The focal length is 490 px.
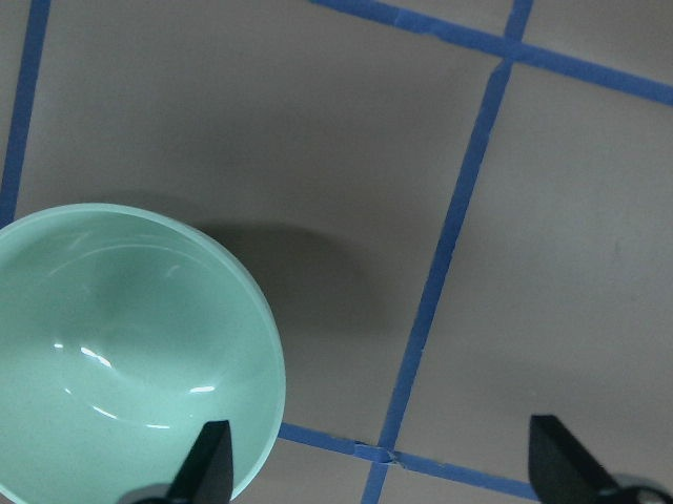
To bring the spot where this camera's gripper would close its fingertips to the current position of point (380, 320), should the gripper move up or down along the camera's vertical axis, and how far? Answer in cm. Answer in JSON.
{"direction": "up", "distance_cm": 2.1}

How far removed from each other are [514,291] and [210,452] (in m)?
0.190

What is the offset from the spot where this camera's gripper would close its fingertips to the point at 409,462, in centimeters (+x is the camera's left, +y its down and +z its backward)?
(-2.8, 6.2, -11.8)

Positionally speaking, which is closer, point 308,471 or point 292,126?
point 292,126

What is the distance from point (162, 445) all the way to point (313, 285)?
114 mm

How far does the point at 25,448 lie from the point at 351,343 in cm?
16.3

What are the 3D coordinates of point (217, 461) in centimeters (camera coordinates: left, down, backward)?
(3.2, 5.5, -12.9)

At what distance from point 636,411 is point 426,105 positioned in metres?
0.206

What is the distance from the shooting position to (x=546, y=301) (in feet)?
0.865

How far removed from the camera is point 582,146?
0.824ft

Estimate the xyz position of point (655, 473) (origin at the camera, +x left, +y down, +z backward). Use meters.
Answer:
(-0.181, 0.126, -0.278)

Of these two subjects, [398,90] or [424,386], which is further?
[424,386]

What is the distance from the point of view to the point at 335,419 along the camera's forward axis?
275 millimetres

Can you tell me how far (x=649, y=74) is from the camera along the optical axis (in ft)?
0.806

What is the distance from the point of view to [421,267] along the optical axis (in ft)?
0.858

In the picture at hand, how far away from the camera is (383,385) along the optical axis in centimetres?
27.2

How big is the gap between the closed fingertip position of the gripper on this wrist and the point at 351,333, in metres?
0.108

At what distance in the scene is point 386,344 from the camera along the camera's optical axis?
268 mm

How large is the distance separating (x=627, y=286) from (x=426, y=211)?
0.381ft

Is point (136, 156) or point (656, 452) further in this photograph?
point (656, 452)

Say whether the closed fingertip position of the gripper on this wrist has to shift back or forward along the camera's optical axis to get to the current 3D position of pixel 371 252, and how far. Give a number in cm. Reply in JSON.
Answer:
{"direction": "forward", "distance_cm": 10.0}

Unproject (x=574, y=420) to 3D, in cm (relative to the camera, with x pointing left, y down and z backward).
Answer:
(-13.2, 9.4, -27.4)

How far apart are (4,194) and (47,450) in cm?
13.4

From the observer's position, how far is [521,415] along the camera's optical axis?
0.274m

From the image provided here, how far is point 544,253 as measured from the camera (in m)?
0.260
